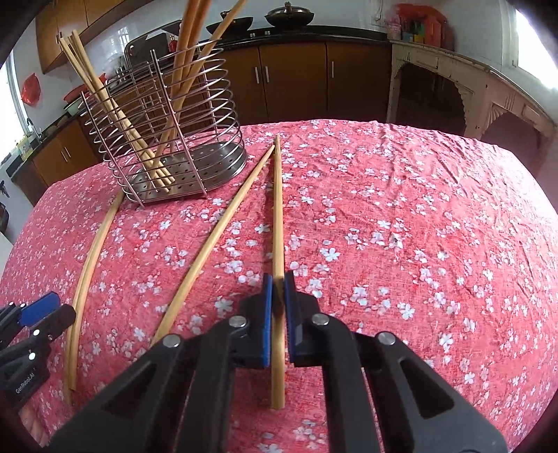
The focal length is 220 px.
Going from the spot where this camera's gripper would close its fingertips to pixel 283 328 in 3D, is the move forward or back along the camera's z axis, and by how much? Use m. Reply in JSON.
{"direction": "back", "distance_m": 0.019}

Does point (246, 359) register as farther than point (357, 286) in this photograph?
No

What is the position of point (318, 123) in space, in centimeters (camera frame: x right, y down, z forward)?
(5.5, -14.2, 26.5)

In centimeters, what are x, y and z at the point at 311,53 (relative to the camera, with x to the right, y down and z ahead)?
(18.4, -96.9, 89.0)

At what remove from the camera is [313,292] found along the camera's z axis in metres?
0.12

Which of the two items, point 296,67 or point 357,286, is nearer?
point 357,286

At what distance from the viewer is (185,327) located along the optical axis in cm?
11.5

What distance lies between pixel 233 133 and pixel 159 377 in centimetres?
28.4

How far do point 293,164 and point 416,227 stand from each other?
0.429 ft

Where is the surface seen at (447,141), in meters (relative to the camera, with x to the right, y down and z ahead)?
(0.273, -0.139, 0.243)

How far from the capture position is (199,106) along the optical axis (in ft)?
3.71

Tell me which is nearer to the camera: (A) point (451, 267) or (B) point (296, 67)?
(A) point (451, 267)

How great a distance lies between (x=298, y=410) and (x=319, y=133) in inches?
10.94

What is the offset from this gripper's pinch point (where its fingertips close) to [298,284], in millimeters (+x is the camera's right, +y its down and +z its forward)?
(11, -1, 1)

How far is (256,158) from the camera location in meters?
0.22

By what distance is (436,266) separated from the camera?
123 millimetres

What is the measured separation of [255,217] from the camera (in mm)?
170

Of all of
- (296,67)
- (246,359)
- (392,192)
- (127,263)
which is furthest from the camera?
(296,67)

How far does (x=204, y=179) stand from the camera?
0.18 m

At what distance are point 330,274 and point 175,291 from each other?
10.5 centimetres

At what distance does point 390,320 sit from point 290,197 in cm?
12.2

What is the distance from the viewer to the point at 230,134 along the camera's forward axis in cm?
26.7

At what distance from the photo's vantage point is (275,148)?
0.23 m

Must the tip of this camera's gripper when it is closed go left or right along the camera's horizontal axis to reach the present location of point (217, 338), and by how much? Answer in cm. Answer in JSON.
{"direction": "left", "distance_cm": 2.3}

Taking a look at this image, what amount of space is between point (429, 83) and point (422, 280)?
1554mm

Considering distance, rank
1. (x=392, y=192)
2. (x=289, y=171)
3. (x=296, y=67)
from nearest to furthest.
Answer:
(x=392, y=192) < (x=289, y=171) < (x=296, y=67)

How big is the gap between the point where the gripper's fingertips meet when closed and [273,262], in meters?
0.02
